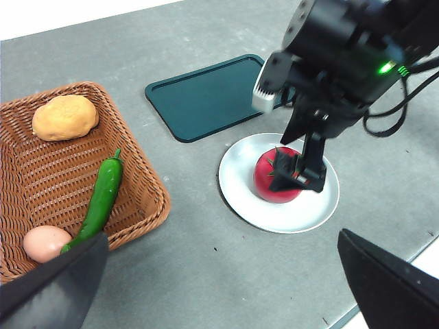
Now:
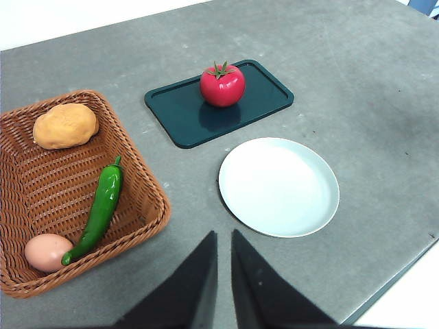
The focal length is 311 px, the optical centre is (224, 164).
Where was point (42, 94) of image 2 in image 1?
[42, 85]
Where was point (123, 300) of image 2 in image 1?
[122, 293]
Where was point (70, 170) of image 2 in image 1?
[69, 162]
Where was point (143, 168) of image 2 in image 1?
[143, 162]
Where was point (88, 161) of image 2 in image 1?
[88, 153]
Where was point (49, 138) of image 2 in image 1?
[48, 130]
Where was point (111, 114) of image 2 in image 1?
[111, 106]
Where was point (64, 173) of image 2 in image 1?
[63, 165]
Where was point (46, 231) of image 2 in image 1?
[44, 223]
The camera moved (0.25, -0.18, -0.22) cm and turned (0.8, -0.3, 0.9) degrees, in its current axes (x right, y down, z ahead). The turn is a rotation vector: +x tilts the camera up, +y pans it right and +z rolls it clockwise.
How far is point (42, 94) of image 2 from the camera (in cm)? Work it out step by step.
Same point in image 1: (42, 85)
Lens distortion: small
Corrected for the turn = (42, 85) rotated by (-0.8, 0.3, -0.9) degrees = (44, 93)
Disparity in x = 44 − 42 = 2 px, too small to triangulate
Estimated depth ≈ 59.1 cm
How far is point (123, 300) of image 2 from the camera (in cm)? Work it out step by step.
Same point in image 1: (122, 293)
Lens distortion: small
Corrected for the turn = (122, 293) rotated by (-0.8, 0.3, -0.9) degrees = (125, 299)
Disparity in x = 125 − 123 = 2 px, too small to triangulate
Estimated depth ≈ 37.9 cm
